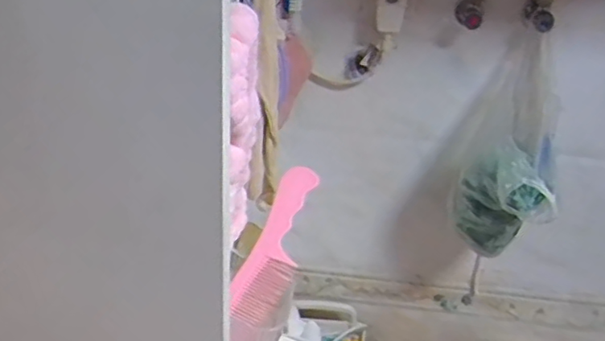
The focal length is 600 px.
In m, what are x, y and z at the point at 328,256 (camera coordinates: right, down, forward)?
(0.054, 0.177, 1.226)

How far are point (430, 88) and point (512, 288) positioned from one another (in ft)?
1.581

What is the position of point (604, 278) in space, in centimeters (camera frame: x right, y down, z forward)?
(59.4, 21.3, 117.8)

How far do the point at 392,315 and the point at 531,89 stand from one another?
0.557m

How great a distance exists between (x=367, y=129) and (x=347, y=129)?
0.034 m

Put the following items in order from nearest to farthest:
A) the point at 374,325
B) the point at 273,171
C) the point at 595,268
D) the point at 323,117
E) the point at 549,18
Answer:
1. the point at 273,171
2. the point at 549,18
3. the point at 323,117
4. the point at 595,268
5. the point at 374,325

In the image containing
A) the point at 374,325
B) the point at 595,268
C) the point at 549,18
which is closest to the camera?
the point at 549,18

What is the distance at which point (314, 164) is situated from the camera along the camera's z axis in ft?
3.612

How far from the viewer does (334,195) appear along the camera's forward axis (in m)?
1.141

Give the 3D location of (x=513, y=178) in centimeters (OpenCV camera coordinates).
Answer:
(30.0, 1.1, 85.1)

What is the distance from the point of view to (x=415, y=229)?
1.160 meters

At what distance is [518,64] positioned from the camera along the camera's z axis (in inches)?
38.47

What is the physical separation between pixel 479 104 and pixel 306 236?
1.400ft

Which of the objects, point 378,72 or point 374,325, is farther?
point 374,325

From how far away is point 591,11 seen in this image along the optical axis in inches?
34.33

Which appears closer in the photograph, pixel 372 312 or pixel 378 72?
pixel 378 72

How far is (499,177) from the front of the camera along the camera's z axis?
2.867 ft

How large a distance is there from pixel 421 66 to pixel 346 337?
571 mm

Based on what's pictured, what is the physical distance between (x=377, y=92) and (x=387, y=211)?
9.82 inches

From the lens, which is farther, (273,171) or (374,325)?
(374,325)

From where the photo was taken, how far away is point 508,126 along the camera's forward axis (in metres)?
1.009

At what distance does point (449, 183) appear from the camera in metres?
1.084

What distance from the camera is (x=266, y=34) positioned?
0.691m
